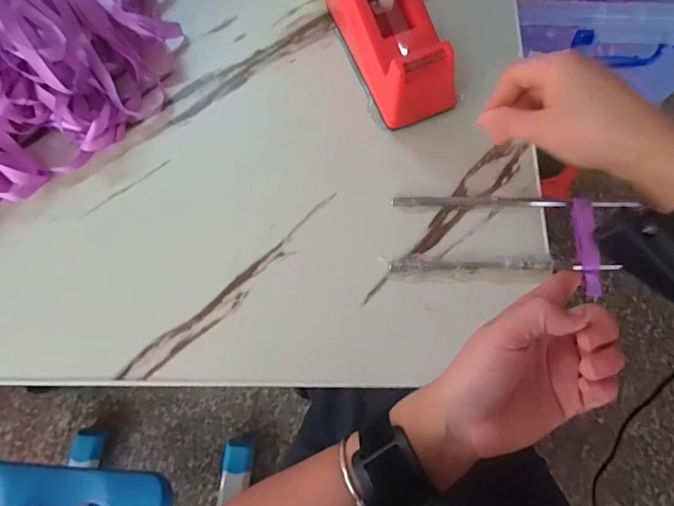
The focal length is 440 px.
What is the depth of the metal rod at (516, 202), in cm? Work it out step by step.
Edge pixels: (390, 202), (638, 202)
True span ≈ 18.7 cm
Apparent span = 638 − 390 = 248 px
Distance from the camera = focal length × true span ÷ apparent span = 440 × 18.7 ÷ 248 = 33.2 cm
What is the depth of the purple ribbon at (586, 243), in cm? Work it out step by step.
Edge pixels: (580, 198), (594, 301)
True span ≈ 7.5 cm
Apparent span = √((594 − 580)² + (301 − 198)²) = 104 px
Distance from the camera = focal length × true span ÷ apparent span = 440 × 7.5 ÷ 104 = 31.7 cm
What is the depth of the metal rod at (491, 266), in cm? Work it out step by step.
Edge pixels: (389, 264), (620, 266)
True span ≈ 16.5 cm
Apparent span = √((620 − 389)² + (266 − 264)²) = 231 px
Distance from the camera = focal length × true span ÷ apparent span = 440 × 16.5 ÷ 231 = 31.4 cm
